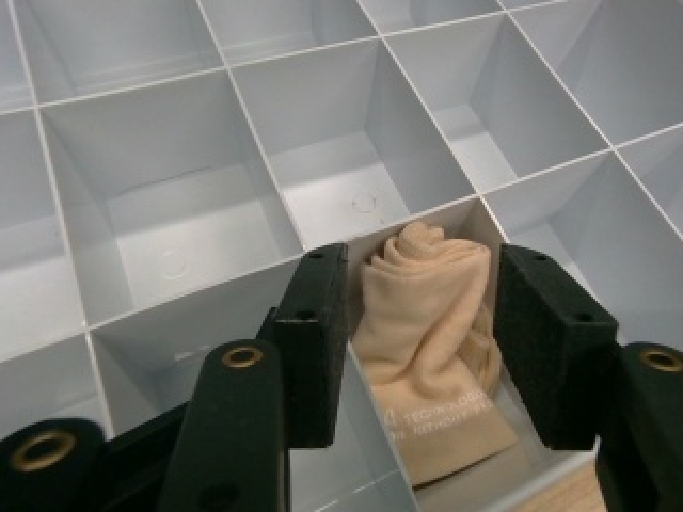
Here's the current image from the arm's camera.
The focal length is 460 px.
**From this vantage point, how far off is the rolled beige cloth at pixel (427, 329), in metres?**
0.147

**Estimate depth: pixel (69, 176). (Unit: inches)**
6.4

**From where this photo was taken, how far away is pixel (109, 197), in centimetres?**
20.2

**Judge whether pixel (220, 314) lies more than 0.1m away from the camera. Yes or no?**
yes

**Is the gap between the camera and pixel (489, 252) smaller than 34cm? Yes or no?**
yes

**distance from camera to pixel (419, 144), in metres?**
0.180

